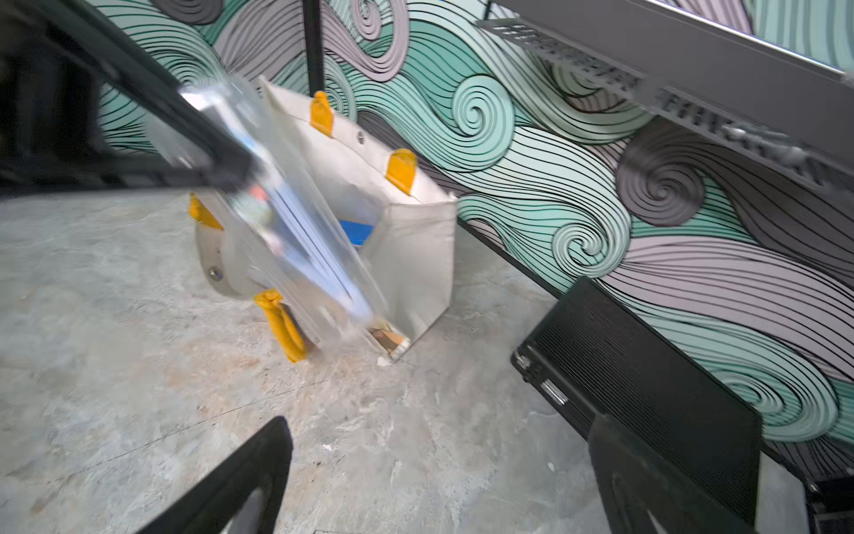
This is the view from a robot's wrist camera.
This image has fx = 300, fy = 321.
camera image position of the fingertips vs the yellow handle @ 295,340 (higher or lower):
lower
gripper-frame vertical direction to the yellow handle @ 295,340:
down
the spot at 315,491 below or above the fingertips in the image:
below
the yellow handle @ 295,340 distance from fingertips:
11.5 inches
